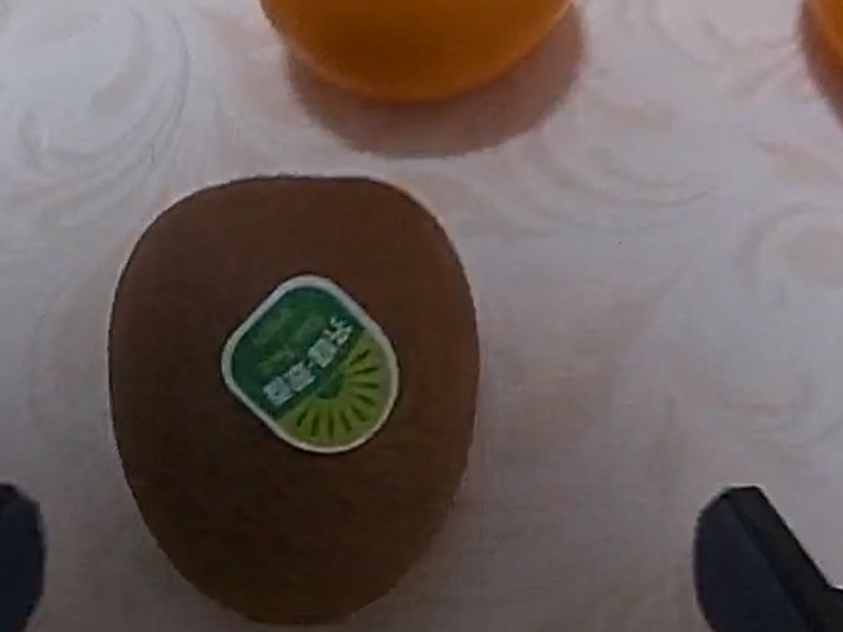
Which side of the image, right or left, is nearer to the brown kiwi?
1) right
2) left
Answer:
2)
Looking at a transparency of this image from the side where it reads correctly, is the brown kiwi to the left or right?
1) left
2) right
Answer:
1)
